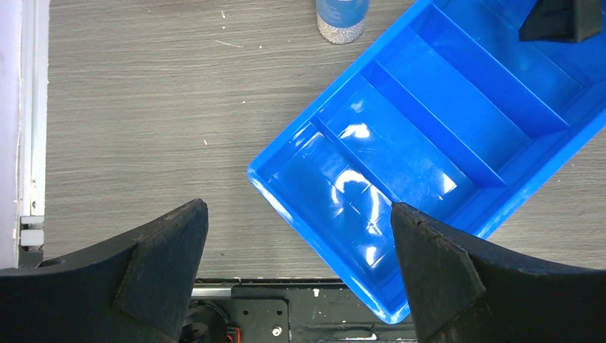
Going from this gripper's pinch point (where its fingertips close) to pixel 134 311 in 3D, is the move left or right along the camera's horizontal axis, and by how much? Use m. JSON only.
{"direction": "left", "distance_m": 0.045}

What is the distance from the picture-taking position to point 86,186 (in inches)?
15.67

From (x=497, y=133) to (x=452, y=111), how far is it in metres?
0.056

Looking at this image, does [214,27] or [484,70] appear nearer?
[484,70]

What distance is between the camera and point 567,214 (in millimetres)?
346

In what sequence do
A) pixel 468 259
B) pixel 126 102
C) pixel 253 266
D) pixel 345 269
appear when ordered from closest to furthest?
pixel 468 259 < pixel 345 269 < pixel 253 266 < pixel 126 102

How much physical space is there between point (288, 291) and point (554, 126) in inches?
13.18

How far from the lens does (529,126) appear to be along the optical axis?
1.109ft

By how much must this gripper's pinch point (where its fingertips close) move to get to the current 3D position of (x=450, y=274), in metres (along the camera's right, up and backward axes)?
(0.046, -0.012, 0.059)

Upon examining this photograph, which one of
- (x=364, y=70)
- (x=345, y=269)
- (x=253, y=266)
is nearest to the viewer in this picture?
(x=345, y=269)

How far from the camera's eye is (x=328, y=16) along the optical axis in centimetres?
32.7

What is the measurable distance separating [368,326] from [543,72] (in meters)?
0.357

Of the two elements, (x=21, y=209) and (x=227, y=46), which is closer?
(x=227, y=46)

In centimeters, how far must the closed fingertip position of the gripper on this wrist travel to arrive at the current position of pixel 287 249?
23.4

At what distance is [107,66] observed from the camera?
1.327ft

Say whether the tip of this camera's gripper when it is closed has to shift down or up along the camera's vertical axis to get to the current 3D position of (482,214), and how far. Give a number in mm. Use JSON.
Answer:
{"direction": "down", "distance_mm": 21}

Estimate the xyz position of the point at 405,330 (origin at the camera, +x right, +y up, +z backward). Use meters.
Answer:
(0.118, -0.181, -0.352)

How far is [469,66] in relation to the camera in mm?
340

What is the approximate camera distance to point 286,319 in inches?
14.16

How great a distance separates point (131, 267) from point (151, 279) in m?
0.013

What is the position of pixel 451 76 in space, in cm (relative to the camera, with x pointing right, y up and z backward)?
(17.5, 11.5, -36.2)

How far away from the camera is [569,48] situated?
33.3cm

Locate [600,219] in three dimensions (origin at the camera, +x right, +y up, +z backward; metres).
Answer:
(0.334, -0.052, -0.343)

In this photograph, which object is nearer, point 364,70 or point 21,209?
point 364,70

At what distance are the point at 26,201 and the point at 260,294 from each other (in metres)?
0.346

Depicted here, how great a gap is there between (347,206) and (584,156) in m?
0.275

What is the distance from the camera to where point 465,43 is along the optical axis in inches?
12.49
